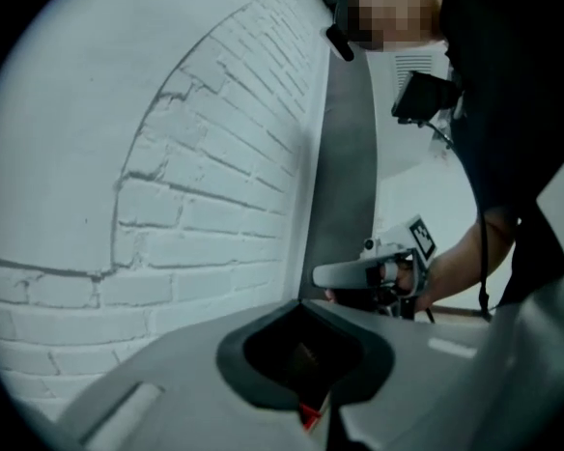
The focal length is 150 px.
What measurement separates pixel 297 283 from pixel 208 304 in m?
0.33

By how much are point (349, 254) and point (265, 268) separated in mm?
271

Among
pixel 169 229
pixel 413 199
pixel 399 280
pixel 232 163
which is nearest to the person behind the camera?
pixel 399 280

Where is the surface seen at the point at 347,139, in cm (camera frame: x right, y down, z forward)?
(24.7, -33.6, 48.7)

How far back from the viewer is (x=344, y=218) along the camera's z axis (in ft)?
1.53

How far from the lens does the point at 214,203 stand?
0.27 metres

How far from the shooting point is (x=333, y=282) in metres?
0.14

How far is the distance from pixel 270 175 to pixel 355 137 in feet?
1.22

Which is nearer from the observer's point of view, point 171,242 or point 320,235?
point 171,242

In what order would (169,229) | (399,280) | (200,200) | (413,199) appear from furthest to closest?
(413,199)
(200,200)
(169,229)
(399,280)

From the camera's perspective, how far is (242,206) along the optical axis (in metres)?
0.33

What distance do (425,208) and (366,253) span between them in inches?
119.82

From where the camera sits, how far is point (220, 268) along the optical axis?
28.3cm

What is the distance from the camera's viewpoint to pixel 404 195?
222.9 cm

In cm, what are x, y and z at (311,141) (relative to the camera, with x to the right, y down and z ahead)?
(11.7, -34.5, 54.3)

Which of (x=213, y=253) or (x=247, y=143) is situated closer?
(x=213, y=253)

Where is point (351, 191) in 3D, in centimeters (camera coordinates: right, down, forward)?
(23.5, -11.8, 46.2)

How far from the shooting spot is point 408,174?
2.19 metres

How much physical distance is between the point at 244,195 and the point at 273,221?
0.392 feet

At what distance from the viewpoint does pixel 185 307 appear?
218mm

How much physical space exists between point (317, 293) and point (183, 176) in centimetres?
50.7

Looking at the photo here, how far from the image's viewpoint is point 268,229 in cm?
40.0
